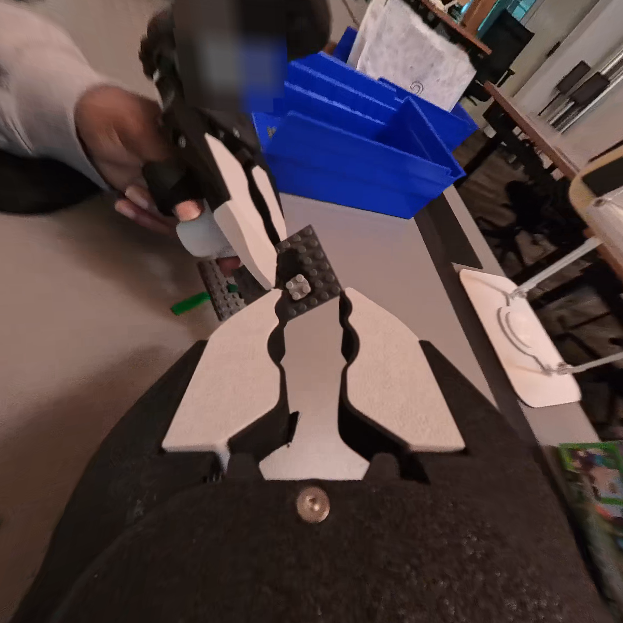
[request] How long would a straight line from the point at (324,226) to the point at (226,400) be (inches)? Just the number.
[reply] 12.9
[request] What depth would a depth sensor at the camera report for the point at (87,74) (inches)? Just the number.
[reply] 7.2
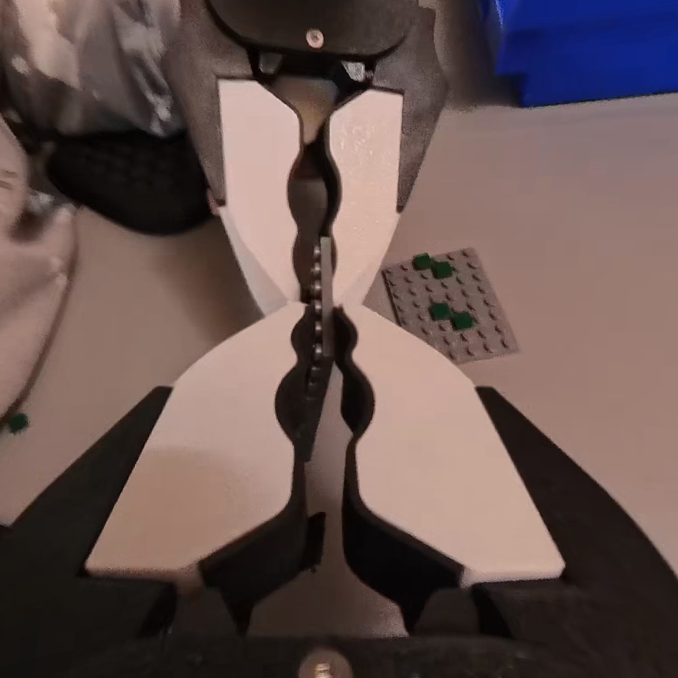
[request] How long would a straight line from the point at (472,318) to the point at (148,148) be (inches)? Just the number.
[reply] 9.3
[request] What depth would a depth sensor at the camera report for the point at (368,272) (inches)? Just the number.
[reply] 6.9
